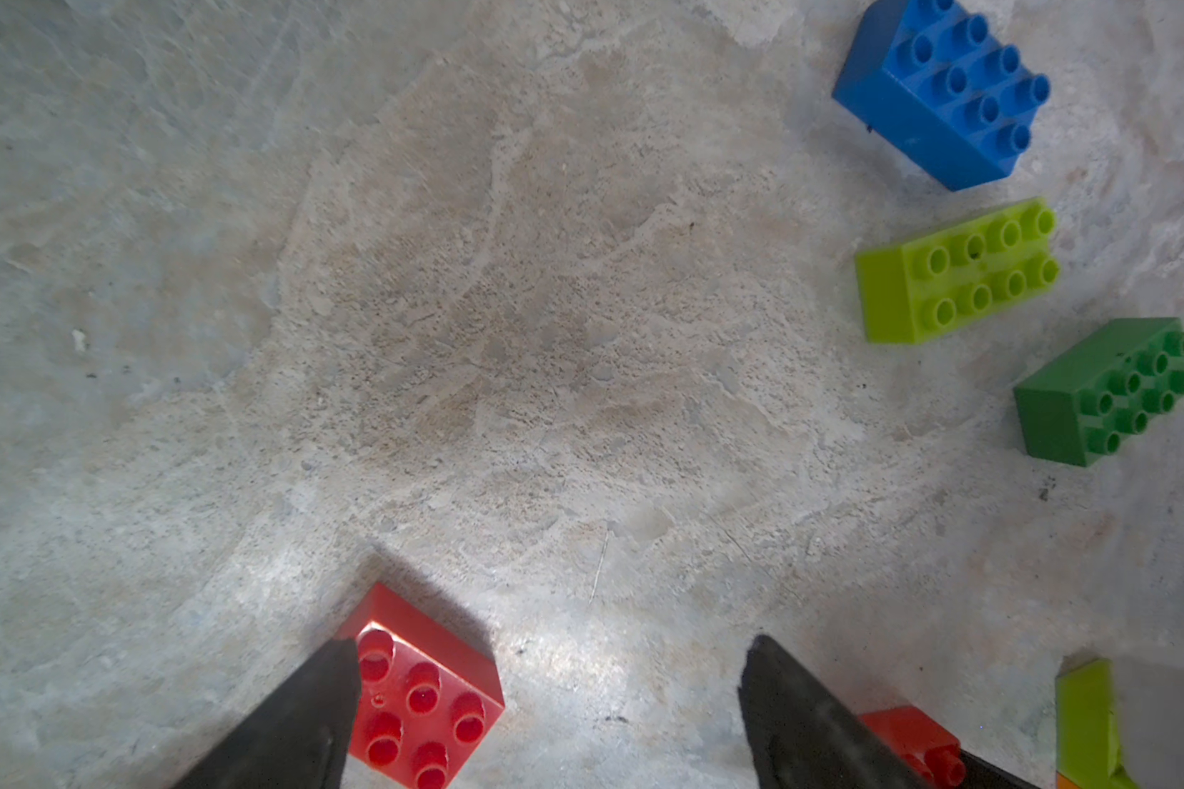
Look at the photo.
Measure the width of the green brick located at (938, 281) from the image. Tell me briefly. Probably around 3.0 centimetres.
How far away does the blue brick located at (943, 88) sit from the point where this was shot? Tell me briefly. About 14.6 centimetres.
Between the green brick located at (938, 281) and the blue brick located at (943, 88), what's the distance? Tell me briefly. Approximately 5.5 centimetres.
